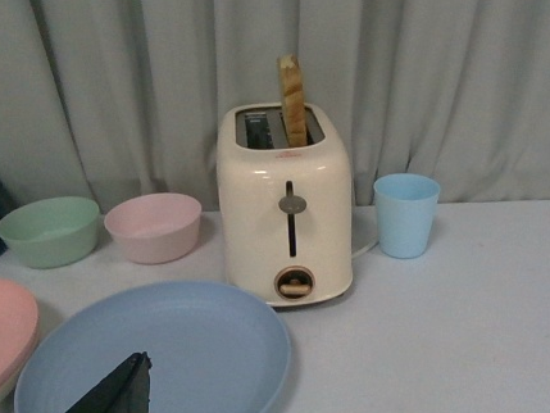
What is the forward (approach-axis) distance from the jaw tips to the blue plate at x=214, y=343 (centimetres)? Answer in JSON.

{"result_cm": 30}

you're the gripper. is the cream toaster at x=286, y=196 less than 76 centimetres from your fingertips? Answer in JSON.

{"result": true}

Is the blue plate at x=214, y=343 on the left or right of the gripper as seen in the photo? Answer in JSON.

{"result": "left"}

